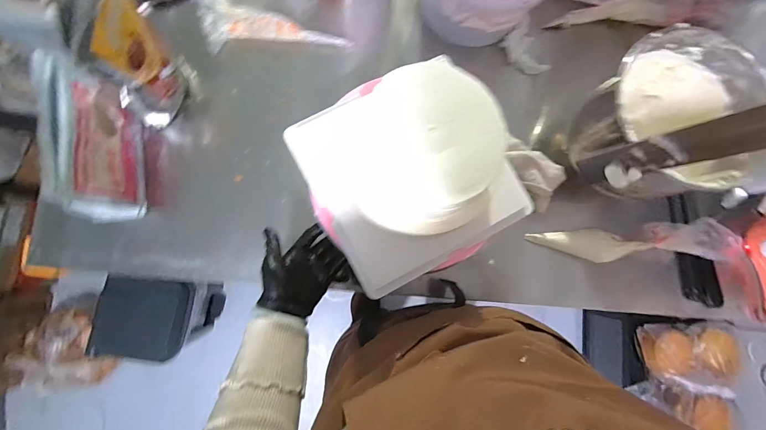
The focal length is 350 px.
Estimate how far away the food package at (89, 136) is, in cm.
52.5
